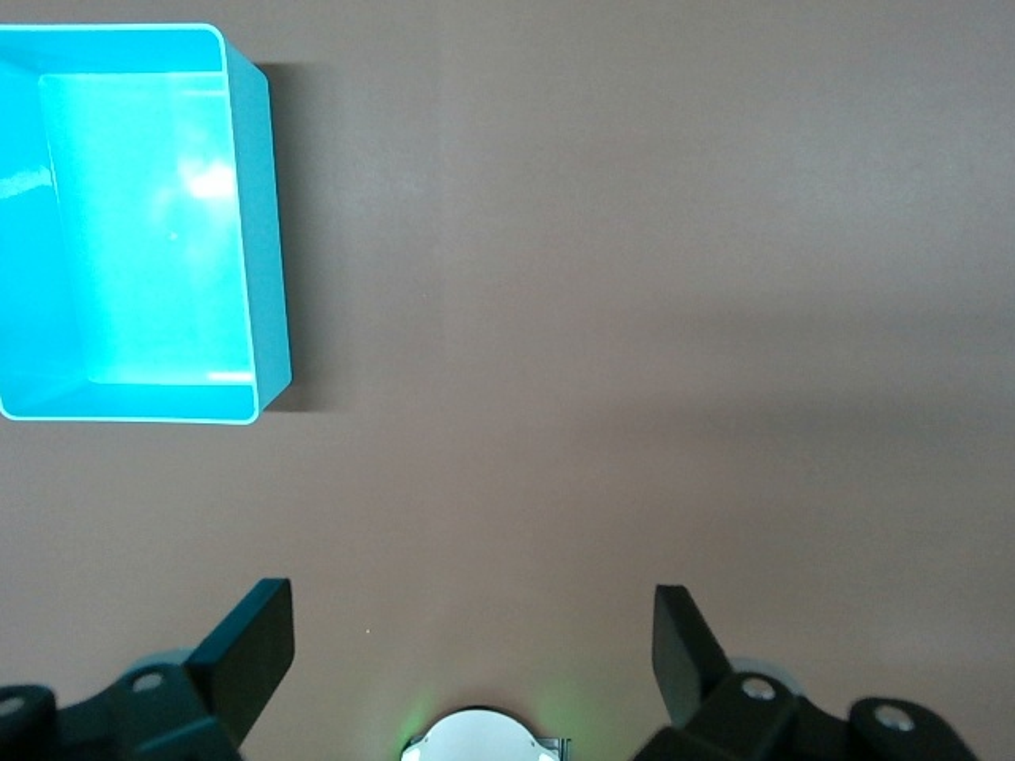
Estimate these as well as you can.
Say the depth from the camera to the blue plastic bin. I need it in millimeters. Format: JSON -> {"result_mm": 613}
